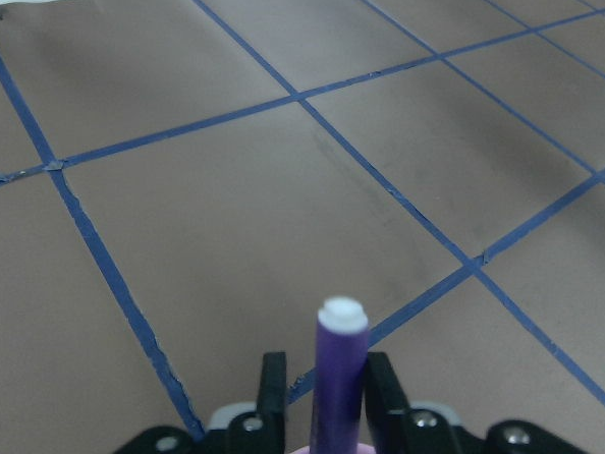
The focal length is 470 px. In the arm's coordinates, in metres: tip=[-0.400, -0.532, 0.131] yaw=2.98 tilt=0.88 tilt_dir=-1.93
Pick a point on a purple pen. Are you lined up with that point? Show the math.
Purple pen: at (341, 339)
Going straight down, the gripper lands at: (325, 380)
Offset right in the image: about -0.004 m
Offset up in the image: about -0.001 m
Image right, in the arm's axes = (cos(yaw), sin(yaw)) = (cos(2.98), sin(2.98)) = (-0.987, 0.161)
Image up, in the arm's axes = (-sin(yaw), cos(yaw)) = (-0.161, -0.987)
Move = offset right * image right + offset up * image up = -0.004 * (-0.987, 0.161) + (-0.001) * (-0.161, -0.987) = (0.004, 0.000) m
New position = tip + move = (-0.400, -0.532) + (0.004, 0.000) = (-0.396, -0.532) m
Distance to move = sqrt(0.004^2 + 0.000^2) = 0.004 m
Lined up (within 0.02 m)? 0.004 < 0.02, so yes
